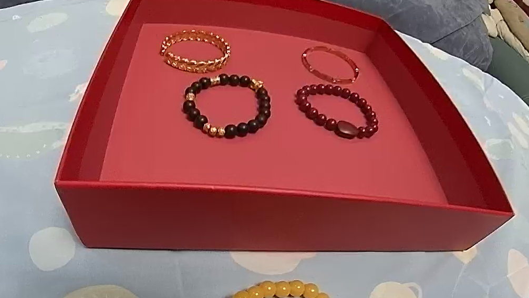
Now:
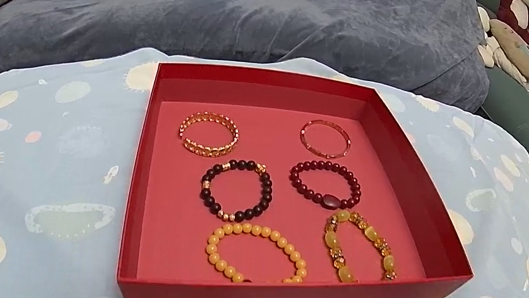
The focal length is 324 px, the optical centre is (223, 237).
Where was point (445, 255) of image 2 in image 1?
[478, 190]
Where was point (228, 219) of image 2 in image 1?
[217, 134]
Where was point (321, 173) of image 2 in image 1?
[330, 99]
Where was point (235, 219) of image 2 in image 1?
[225, 135]
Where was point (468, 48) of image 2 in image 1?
[471, 14]
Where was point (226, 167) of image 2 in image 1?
[215, 81]
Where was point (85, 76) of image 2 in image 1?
[62, 8]
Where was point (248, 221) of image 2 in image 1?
[241, 137]
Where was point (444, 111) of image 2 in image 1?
[453, 62]
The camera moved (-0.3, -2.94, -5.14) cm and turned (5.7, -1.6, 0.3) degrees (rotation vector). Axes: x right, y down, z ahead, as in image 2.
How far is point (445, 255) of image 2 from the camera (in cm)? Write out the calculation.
Match in image 1: (478, 190)
Lens distortion: too large to triangulate
Estimated depth ≈ 21.5 cm
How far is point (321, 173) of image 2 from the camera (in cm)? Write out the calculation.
Match in image 1: (330, 99)
Lens distortion: too large to triangulate
Estimated depth ≈ 29.0 cm
